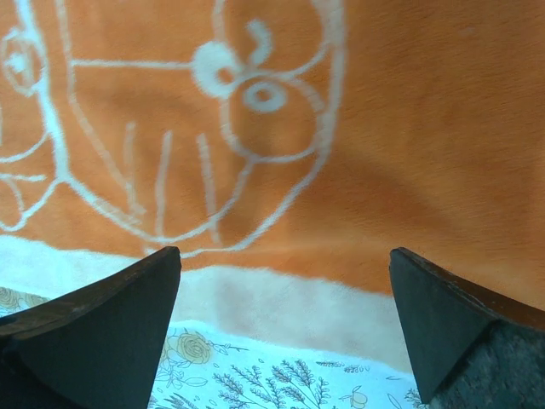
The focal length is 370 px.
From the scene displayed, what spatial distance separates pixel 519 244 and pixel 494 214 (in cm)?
2.0

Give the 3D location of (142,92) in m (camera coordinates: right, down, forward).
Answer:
(-0.075, -0.065, 0.218)

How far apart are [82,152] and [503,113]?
24.5 centimetres

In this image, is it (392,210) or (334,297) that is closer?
(392,210)

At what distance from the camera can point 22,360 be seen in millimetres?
62

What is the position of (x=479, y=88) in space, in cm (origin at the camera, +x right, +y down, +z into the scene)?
(9.2, -5.2, 16.1)

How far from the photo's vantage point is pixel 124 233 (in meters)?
0.256

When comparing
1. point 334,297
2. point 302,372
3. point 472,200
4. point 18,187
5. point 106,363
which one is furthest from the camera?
point 18,187

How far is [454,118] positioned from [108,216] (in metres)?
0.221

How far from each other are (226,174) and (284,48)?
7.5 cm

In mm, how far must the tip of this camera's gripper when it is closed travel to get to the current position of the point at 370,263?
74

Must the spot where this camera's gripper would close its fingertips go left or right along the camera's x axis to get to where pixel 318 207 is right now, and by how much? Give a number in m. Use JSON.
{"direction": "right", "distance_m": 0.021}

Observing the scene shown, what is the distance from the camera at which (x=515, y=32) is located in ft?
0.495

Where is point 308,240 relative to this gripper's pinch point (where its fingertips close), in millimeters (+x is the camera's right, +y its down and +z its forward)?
(16, 2, 63)

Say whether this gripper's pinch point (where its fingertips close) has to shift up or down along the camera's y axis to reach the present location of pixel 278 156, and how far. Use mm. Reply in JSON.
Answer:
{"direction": "up", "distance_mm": 45}

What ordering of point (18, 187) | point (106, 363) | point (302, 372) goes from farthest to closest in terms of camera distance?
point (18, 187), point (302, 372), point (106, 363)

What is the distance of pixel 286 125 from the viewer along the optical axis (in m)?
0.195

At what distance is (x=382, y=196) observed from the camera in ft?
0.619

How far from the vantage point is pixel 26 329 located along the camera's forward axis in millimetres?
68

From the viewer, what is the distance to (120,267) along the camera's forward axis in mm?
266

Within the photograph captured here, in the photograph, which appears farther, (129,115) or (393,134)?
(129,115)

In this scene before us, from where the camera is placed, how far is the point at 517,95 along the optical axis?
0.157 m

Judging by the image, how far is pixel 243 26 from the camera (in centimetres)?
18.6

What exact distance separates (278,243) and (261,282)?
3.0cm

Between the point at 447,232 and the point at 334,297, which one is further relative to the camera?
the point at 334,297

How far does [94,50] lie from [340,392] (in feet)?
0.854

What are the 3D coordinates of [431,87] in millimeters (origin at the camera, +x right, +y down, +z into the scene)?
(73, -54, 167)
